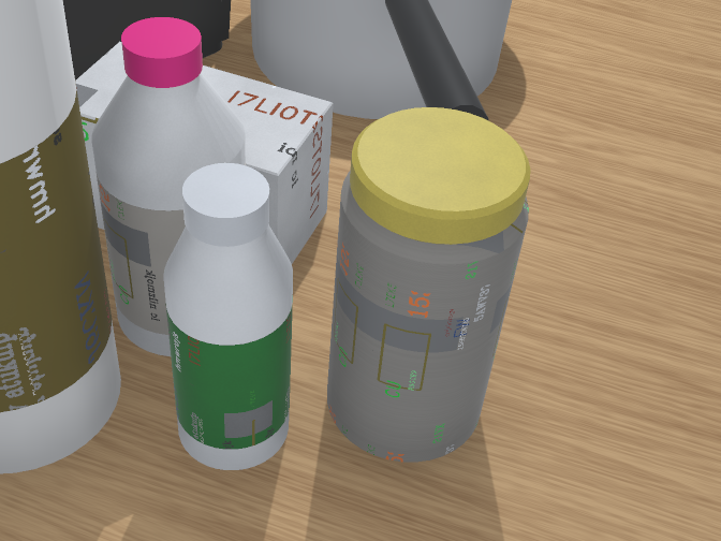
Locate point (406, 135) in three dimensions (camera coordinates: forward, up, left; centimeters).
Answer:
(35.9, 4.9, -1.6)

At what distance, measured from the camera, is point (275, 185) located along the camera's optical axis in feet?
1.485

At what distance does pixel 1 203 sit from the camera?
0.321 meters

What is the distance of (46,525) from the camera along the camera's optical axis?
1.294 ft

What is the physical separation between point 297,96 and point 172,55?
12.8 cm

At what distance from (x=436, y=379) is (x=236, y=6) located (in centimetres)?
40.1

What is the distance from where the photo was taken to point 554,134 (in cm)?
61.0

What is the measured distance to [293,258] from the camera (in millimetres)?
509

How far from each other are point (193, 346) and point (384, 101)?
10.85 inches

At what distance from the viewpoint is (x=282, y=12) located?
584 millimetres

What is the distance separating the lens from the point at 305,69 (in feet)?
1.964

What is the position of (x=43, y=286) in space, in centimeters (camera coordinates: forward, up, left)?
(35.4, -0.6, 11.3)

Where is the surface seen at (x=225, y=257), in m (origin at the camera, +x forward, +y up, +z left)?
(0.346, 0.005, 0.047)

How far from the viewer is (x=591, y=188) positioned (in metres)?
0.574

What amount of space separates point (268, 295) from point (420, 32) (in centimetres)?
18.1

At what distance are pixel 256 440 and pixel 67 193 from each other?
0.131 meters

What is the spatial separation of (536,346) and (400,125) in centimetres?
16.5

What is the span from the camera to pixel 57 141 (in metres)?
0.328
